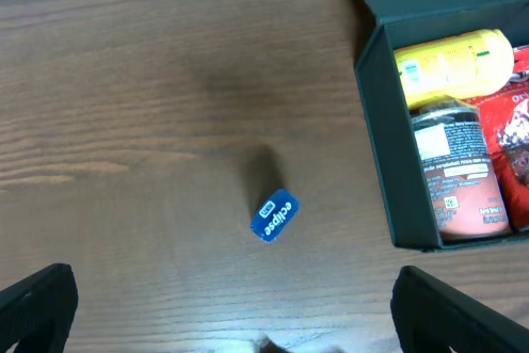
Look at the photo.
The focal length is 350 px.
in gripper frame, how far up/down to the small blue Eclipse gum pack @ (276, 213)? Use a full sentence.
The up/down move of the end effector in its own frame that lines it up with the small blue Eclipse gum pack @ (276, 213) is 2.9 inches down.
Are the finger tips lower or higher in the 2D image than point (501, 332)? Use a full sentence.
In the 2D image, the finger tips appear higher than point (501, 332).
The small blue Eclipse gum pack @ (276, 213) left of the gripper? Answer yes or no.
no
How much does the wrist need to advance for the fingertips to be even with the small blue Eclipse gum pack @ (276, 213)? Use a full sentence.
Measured along the approach axis, the fingertips are short of the small blue Eclipse gum pack @ (276, 213) by 5.5 inches.
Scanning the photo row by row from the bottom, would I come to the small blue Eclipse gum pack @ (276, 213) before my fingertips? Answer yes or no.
No.
